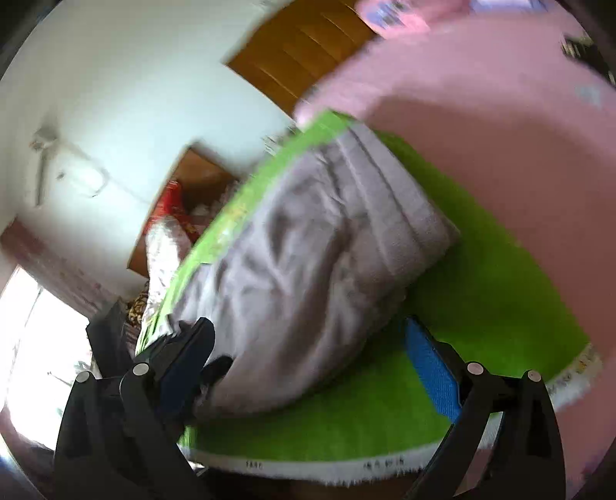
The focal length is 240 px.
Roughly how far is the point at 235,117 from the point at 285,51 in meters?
0.575

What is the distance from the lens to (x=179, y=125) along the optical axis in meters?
1.311

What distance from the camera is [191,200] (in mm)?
1662

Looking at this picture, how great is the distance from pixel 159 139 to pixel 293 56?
109.1cm

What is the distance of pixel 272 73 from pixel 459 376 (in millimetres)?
1577

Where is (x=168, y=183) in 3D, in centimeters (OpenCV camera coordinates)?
(-106.3, -54.7, 153.7)

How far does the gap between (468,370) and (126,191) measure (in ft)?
7.218

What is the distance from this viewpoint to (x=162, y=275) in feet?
4.706

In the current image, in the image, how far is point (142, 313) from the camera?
1755mm

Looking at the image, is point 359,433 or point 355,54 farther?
point 355,54

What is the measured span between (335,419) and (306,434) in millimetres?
28

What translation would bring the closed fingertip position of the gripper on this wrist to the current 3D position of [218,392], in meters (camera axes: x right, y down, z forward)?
(-0.080, 0.086, 0.047)

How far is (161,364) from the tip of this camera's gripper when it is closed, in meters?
0.082

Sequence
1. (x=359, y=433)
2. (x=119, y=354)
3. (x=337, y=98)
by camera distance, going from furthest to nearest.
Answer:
1. (x=337, y=98)
2. (x=119, y=354)
3. (x=359, y=433)

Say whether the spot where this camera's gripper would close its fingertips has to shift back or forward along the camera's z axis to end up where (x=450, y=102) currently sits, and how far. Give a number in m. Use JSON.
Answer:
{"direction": "forward", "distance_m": 0.192}

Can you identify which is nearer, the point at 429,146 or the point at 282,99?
the point at 429,146

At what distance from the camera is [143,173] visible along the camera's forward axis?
1461 mm

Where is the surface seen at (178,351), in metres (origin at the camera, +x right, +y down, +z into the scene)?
(-0.050, 0.038, 0.078)

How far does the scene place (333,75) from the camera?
1.053 m

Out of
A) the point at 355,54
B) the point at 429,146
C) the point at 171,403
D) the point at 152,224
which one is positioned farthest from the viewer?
the point at 152,224

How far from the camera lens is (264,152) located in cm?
157.4

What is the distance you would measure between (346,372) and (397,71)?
81.1 centimetres

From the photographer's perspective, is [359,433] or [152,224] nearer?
[359,433]

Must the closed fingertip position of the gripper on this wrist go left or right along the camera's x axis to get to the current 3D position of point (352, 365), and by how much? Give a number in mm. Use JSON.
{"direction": "right", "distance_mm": 31}

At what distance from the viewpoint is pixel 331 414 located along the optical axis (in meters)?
0.138

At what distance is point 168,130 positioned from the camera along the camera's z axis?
1310mm

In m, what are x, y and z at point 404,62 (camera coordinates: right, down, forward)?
(0.325, -0.645, 0.549)
